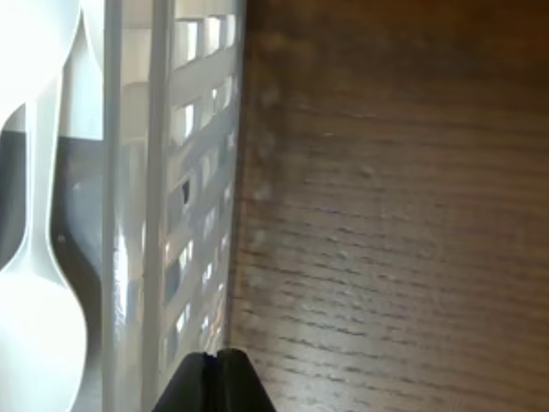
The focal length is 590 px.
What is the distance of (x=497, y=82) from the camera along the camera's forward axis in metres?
0.145

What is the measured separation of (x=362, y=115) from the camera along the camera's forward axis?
0.153m

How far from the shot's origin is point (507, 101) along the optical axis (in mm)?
146

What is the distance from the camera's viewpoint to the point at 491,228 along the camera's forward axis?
0.157 metres

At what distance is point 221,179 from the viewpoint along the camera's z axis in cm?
15.8

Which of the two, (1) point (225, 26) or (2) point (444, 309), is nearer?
(1) point (225, 26)

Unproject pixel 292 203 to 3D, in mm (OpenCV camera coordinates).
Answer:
(5, -1, 164)

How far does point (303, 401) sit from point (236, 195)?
6.8cm

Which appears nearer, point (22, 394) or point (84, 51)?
point (84, 51)

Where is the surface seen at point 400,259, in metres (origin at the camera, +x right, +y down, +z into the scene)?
(0.033, 0.014, 0.164)

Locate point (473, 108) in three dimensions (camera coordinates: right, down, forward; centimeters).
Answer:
(4.8, -2.4, 14.8)

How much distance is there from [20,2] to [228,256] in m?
0.090

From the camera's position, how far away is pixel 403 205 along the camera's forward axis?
0.159 meters

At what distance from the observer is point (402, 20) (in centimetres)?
14.4

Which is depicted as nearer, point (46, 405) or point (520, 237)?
point (520, 237)

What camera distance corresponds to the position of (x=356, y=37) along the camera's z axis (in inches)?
5.78

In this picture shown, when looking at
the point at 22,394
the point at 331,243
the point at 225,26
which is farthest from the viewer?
the point at 22,394

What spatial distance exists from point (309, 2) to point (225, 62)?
25 millimetres

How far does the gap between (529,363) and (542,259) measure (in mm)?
30

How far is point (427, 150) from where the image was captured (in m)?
0.153

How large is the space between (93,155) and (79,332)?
0.058 m

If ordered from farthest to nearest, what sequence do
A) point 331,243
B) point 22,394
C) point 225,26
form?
point 22,394 > point 331,243 > point 225,26

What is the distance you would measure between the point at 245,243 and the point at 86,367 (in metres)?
0.075
